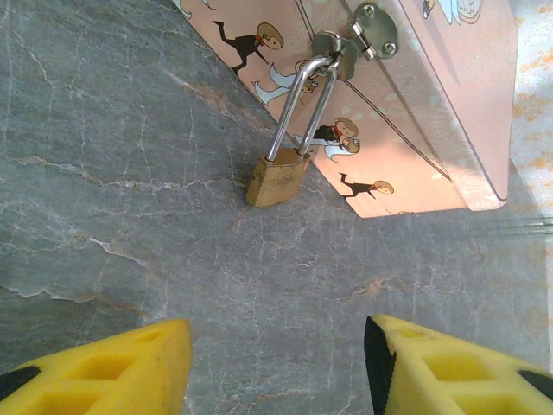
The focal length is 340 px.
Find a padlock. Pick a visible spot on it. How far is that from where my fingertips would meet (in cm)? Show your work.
Where the fingertips would meet: pixel (276, 334), depth ≈ 9.4 cm
Padlock: pixel (279, 170), depth ≈ 15.6 cm
Forward = object depth - fingertip depth = 15.6 - 9.4 = 6.2 cm
Right of the fingertips ≈ 0.2 cm
Down from the fingertips ≈ -5.2 cm
Distance = sqrt(forward^2 + right^2 + down^2) = sqrt(6.2^2 + 0.2^2 + (-5.2)^2) = 8.1 cm
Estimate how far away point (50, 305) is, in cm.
11.1
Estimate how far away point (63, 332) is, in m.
0.113
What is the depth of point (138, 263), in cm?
13.2
